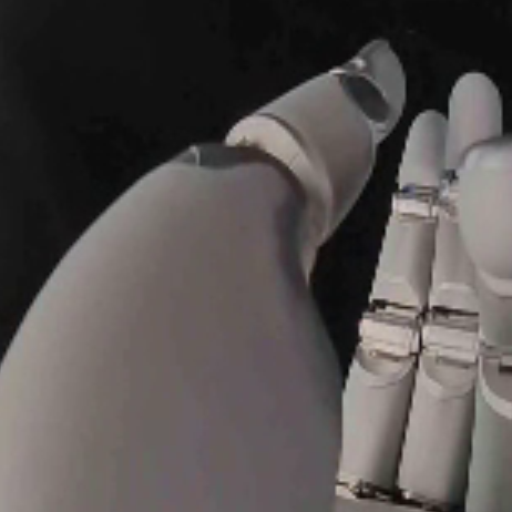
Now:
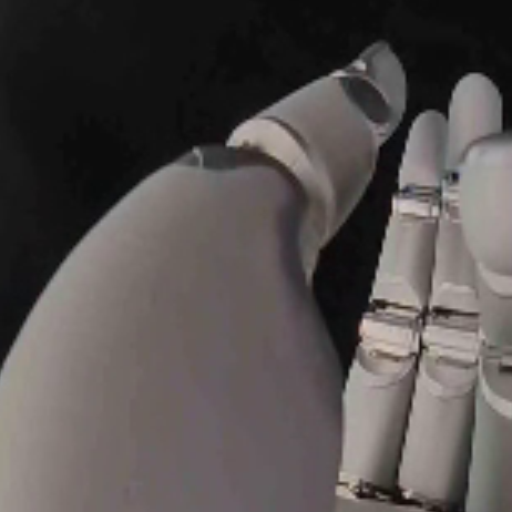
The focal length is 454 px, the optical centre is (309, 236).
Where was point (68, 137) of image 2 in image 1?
[83, 106]
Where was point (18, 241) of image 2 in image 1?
[34, 210]
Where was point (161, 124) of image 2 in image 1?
[177, 90]
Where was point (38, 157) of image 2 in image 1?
[53, 127]
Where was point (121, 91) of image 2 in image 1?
[136, 58]
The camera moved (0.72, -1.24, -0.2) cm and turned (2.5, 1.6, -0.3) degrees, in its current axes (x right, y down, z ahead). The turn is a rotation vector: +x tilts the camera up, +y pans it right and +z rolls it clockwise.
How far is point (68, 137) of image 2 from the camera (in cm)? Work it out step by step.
Match in image 1: (83, 106)
Lens distortion: too large to triangulate
Estimated depth ≈ 61.8 cm
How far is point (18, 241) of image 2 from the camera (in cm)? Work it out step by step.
Match in image 1: (34, 210)
Lens distortion: too large to triangulate
Estimated depth ≈ 60.0 cm
